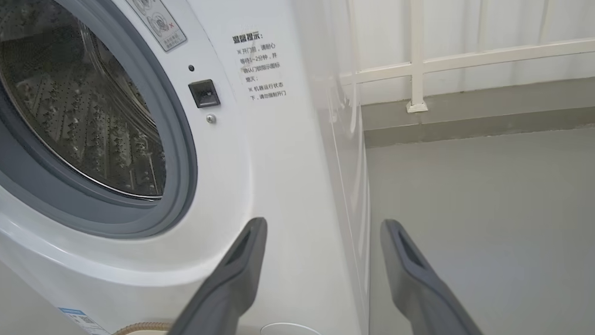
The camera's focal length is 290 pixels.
**Question:** Does the spot at pixel (570, 174) lie farther from the camera than the spot at pixel (173, 181)?
**Answer:** Yes.

**Question:** quick q: the spot at pixel (295, 308) farther from cam than the spot at pixel (68, 46)?
**Answer:** No.

**Question:** I want to know how far the spot at pixel (130, 124) is from the camera.
**Answer:** About 624 mm.

**Question:** So how far away from us is the spot at pixel (562, 146) in this picture?
**Answer:** About 712 mm.

**Question:** What depth does the camera see the spot at pixel (409, 139) at?
**Answer:** About 897 mm.

